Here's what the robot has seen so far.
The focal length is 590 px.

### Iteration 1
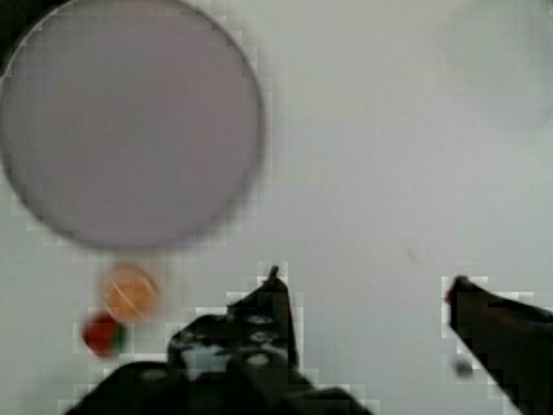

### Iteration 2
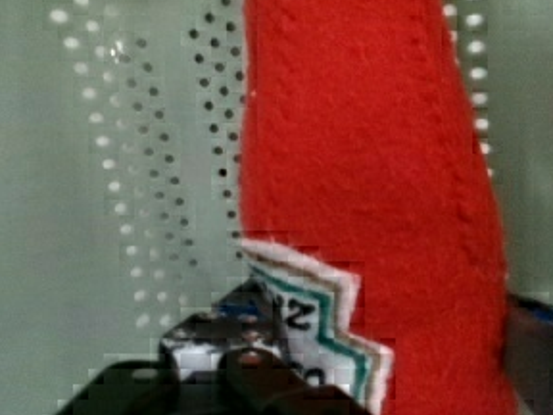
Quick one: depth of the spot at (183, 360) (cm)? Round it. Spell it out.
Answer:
eleven centimetres
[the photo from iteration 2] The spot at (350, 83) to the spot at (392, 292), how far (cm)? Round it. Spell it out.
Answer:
five centimetres
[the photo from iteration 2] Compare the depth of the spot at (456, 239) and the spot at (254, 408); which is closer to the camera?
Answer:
the spot at (254, 408)
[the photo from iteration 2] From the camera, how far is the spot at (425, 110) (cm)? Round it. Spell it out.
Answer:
fifteen centimetres
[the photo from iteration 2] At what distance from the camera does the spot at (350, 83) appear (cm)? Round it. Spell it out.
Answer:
fifteen centimetres
